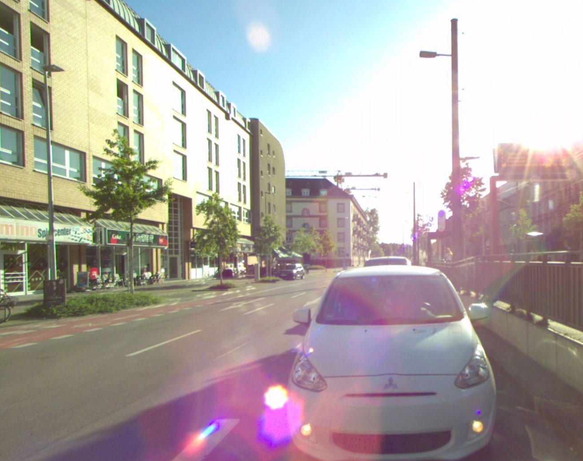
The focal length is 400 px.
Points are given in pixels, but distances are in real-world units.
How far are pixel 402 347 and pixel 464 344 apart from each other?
61cm

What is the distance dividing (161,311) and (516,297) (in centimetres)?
1473

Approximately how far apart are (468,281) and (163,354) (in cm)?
711

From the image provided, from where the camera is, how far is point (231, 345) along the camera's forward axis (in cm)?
895

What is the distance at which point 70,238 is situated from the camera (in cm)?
2485

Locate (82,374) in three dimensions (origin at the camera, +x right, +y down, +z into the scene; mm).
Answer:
(-3230, 2371, 7460)

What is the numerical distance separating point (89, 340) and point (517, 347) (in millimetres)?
9908

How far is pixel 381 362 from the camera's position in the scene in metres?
2.99

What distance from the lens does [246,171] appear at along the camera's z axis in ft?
172

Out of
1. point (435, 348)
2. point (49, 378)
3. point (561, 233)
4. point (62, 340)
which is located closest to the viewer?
point (435, 348)

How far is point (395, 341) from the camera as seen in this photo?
330 cm

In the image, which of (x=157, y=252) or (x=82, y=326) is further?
(x=157, y=252)

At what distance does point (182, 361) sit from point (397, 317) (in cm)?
464

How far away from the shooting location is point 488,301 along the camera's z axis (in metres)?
7.58

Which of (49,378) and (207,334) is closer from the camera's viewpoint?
(49,378)

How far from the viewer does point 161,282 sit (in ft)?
114

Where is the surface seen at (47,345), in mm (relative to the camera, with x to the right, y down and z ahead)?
(-5353, 2714, 10835)

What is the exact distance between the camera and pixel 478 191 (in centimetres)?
1666

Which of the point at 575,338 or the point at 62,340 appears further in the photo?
the point at 62,340

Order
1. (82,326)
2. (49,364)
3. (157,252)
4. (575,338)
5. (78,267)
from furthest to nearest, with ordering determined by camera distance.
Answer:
(157,252), (78,267), (82,326), (49,364), (575,338)

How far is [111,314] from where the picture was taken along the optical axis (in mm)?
17293

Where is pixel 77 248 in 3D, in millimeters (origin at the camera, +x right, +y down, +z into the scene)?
(-11624, 1207, 26994)

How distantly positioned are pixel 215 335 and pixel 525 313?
742 centimetres
